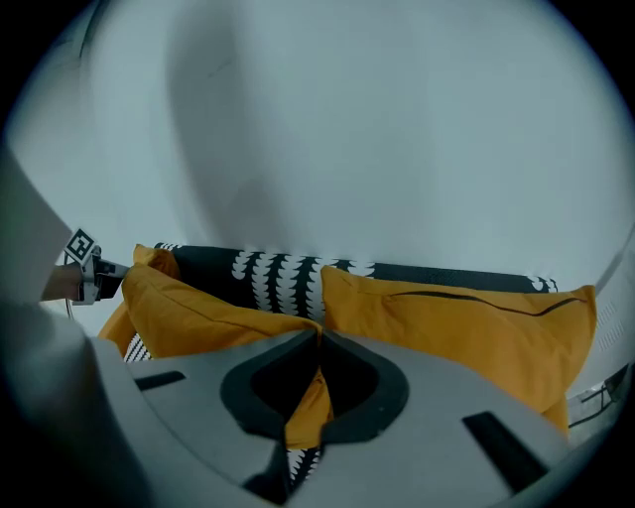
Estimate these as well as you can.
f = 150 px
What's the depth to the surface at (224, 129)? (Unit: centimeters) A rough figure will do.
~19 cm.
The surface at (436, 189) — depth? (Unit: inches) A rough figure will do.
~6 in.
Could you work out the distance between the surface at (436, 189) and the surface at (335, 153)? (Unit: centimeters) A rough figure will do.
~14 cm.
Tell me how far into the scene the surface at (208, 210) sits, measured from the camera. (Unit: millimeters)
~315 mm.
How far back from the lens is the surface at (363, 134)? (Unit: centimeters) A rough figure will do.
~15 cm.
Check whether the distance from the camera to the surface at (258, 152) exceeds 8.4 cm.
Yes.
